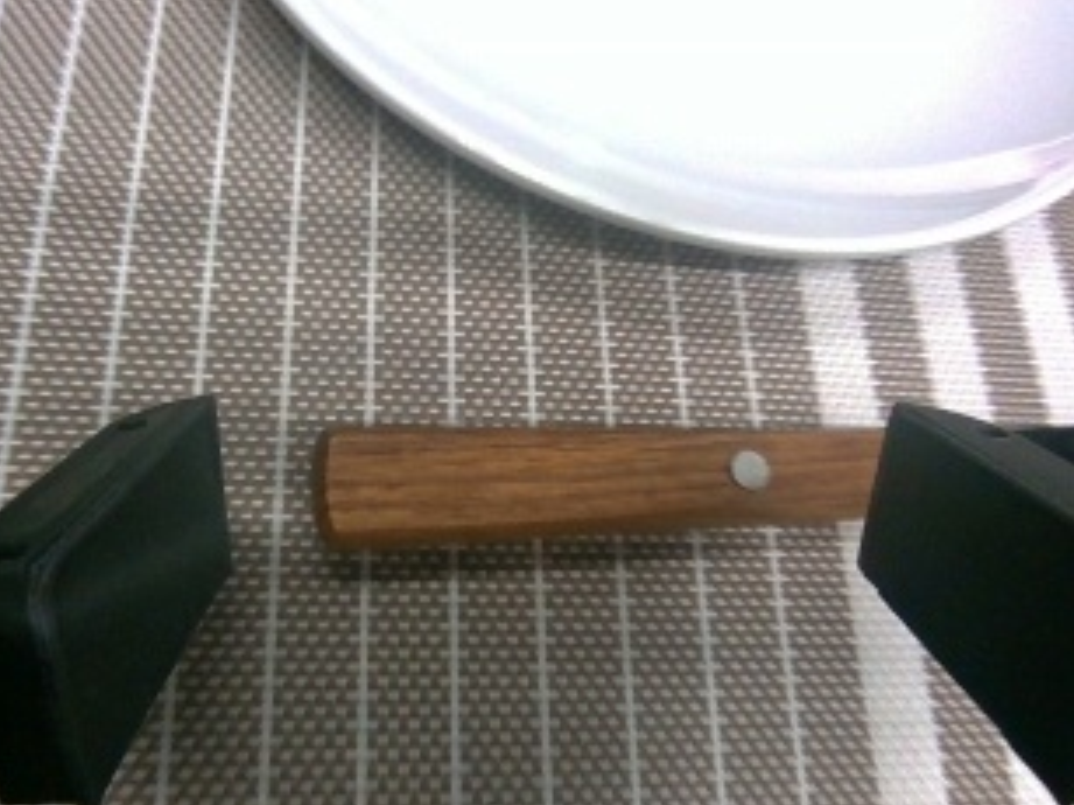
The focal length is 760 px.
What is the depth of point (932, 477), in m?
0.08
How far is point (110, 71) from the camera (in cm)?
12.7
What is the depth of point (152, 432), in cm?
8.0
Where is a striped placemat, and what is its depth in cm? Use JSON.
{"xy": [435, 257], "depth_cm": 12.6}
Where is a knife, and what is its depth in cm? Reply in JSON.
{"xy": [592, 481], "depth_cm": 10.5}
